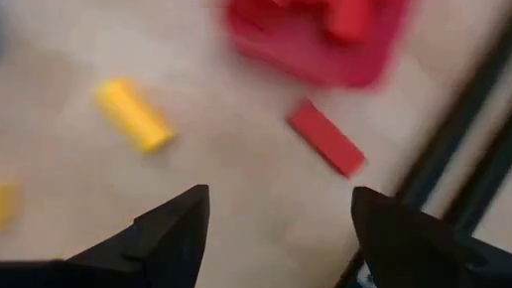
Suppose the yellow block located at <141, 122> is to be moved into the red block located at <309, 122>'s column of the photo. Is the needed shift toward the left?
No.

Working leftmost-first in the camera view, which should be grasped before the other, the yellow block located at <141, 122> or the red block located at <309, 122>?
The yellow block.

